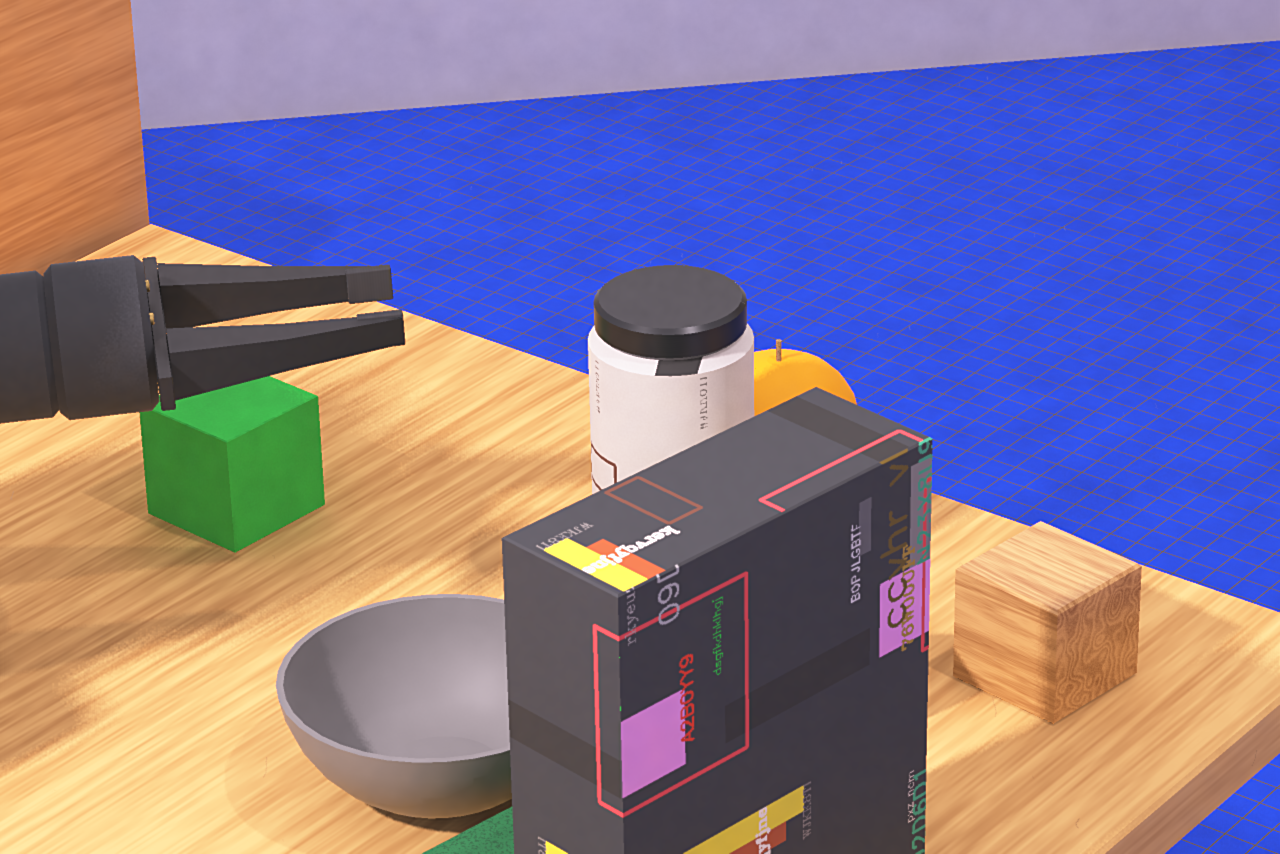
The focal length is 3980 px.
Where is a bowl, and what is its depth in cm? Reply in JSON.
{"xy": [406, 703], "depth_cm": 166.9}
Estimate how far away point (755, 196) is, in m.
4.213
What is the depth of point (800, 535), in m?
1.438
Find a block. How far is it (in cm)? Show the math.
Position in the image: (1046, 621)
Endpoints: (1041, 717), (1050, 526)
Size in pixels = √((1050 - 1041)² + (717 - 526)²) = 191 px
Physical size ≈ 8.5 cm
Depth = focal length × physical size / size in pixels = 3980 × 8.5 / 191 = 177.1 cm
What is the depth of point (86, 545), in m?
1.816
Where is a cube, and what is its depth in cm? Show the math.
Position in the image: (234, 461)
Endpoints: (145, 473), (321, 458)
Size in pixels = √((321 - 145)² + (473 - 458)²) = 177 px
Physical size ≈ 8.1 cm
Depth = focal length × physical size / size in pixels = 3980 × 8.1 / 177 = 182.1 cm
